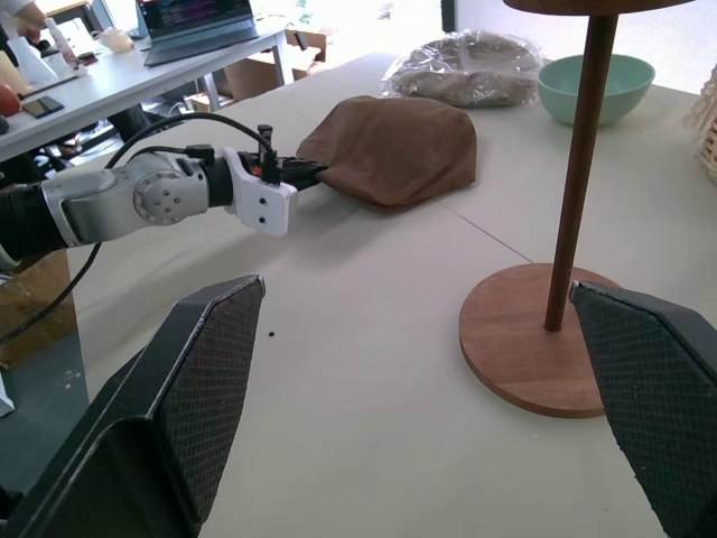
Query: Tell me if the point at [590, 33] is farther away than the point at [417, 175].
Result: Nope
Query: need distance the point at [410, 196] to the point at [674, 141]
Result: 31 centimetres
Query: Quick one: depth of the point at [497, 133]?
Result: 58 centimetres
